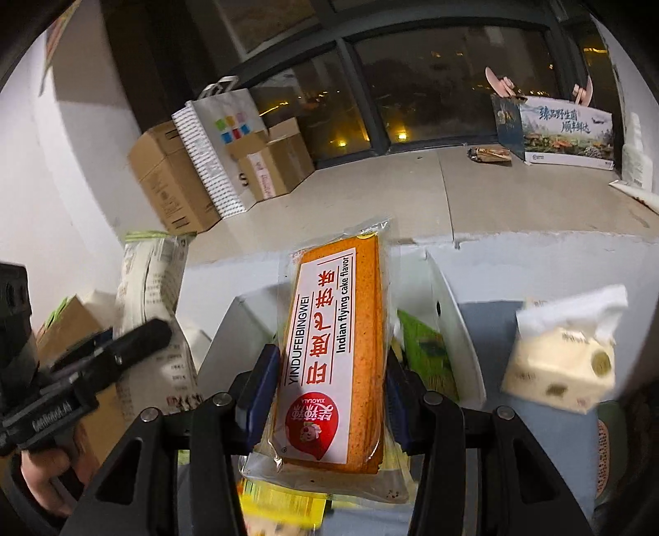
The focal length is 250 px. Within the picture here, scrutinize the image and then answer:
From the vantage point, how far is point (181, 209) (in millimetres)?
690

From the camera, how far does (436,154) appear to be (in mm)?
575

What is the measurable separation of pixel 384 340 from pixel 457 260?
25.9 centimetres

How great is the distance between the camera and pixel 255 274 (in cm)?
46.5

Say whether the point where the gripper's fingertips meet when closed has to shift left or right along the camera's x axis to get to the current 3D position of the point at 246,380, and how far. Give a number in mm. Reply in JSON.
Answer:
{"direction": "left", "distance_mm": 30}

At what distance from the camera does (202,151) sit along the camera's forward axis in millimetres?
605

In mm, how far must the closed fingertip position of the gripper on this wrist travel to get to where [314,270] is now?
48

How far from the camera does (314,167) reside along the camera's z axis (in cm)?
84.1

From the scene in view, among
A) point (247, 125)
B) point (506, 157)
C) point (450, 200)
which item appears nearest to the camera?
point (450, 200)

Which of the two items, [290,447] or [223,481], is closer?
[223,481]

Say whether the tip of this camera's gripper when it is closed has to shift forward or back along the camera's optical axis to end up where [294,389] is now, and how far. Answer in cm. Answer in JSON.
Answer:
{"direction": "back", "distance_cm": 2.7}

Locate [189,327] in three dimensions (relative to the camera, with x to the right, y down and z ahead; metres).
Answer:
(-0.477, 0.150, 0.793)

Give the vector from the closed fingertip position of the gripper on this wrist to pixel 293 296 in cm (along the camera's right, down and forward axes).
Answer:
(-1.9, -3.0, 1.1)

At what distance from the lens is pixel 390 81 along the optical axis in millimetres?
566

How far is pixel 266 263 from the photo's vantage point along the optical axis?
0.433 meters

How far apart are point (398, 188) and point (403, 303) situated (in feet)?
0.805

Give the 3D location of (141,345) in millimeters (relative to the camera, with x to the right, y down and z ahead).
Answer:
(-103, 34, 112)

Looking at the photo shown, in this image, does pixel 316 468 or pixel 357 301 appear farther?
pixel 357 301

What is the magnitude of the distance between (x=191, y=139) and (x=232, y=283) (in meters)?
0.469

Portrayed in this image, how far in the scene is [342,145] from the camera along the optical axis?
0.776m

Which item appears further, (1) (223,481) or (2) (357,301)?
(2) (357,301)

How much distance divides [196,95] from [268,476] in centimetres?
126.3

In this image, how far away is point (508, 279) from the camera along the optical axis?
0.288 metres

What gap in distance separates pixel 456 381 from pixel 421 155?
0.612m

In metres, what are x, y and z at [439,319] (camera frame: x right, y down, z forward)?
(0.151, 0.045, 0.307)

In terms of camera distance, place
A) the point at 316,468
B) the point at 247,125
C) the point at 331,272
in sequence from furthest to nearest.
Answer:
the point at 247,125, the point at 331,272, the point at 316,468

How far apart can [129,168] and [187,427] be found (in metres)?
0.973
